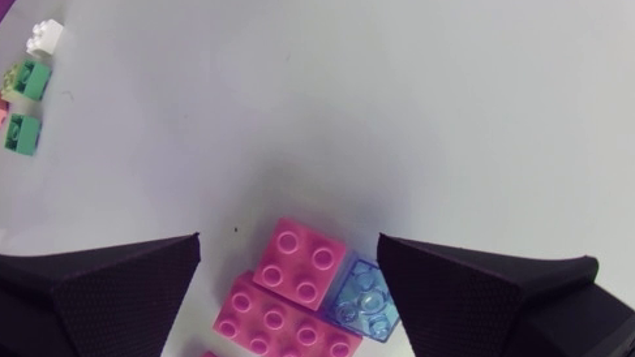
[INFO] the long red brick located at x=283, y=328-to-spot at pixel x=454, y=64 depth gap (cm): 2.6
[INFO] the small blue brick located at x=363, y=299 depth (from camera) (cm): 11.8
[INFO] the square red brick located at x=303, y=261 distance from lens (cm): 12.0
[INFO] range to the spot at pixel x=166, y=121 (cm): 15.2
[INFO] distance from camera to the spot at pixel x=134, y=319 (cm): 6.3
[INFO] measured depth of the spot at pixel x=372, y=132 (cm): 14.3
